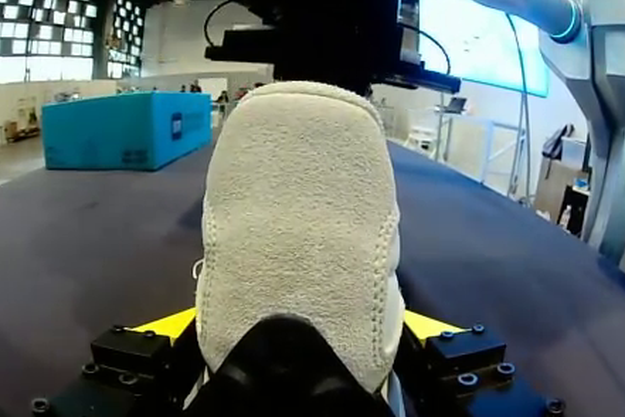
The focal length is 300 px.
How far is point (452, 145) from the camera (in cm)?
413.4
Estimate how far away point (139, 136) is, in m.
0.46
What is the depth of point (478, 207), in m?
0.40
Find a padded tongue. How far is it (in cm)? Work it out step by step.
Location: (301, 207)
Edges: (202, 224), (397, 241)
Size in pixels = sqrt((397 - 202)^2 + (241 - 224)^2) = 196 px
Physical size: about 5.9 cm
Distance from the camera = focal length * physical size / size in pixels = 300 * 5.9 / 196 = 9.0 cm
